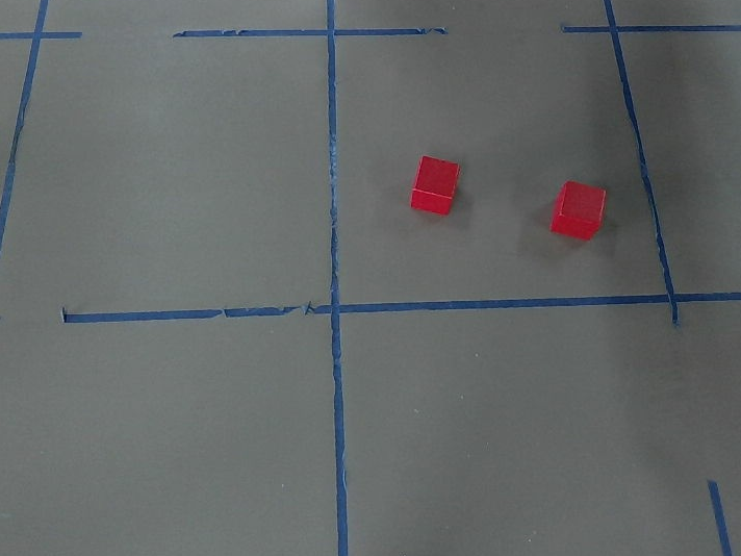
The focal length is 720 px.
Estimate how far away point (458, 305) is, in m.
0.840
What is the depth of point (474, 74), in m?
0.977
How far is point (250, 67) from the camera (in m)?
0.969
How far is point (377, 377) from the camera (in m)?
0.807
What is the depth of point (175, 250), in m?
0.856
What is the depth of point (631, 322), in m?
0.843
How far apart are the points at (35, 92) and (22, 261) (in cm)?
23.5
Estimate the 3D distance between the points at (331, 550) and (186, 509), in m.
0.156
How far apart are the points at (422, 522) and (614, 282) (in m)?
0.356
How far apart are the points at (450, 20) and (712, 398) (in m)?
0.596
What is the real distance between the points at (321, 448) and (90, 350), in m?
0.282
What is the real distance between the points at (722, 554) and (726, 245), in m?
0.355
